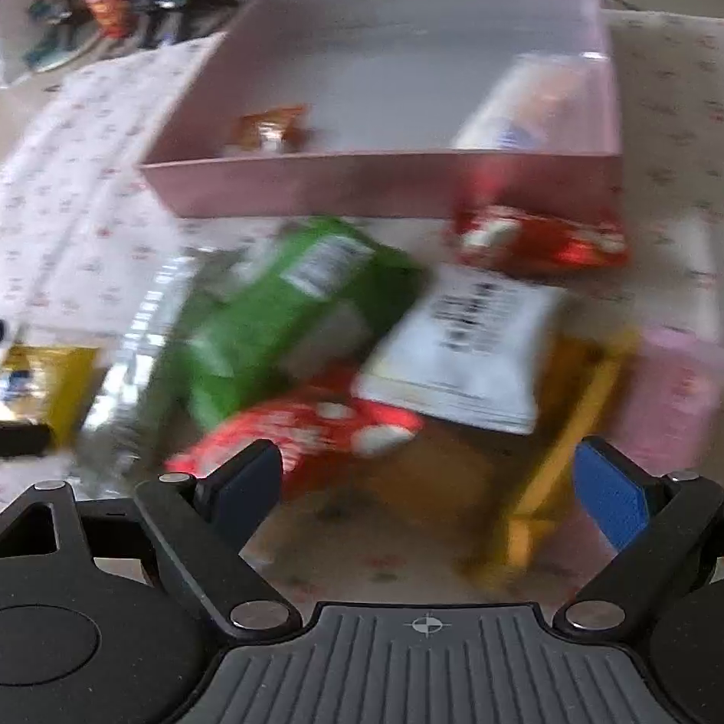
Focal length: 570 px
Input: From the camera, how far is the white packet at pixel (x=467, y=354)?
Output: about 20.4 cm
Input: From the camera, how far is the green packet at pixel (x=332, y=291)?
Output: about 21.8 cm
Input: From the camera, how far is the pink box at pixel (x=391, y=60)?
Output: about 36.8 cm
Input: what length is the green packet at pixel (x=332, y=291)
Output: about 10.6 cm
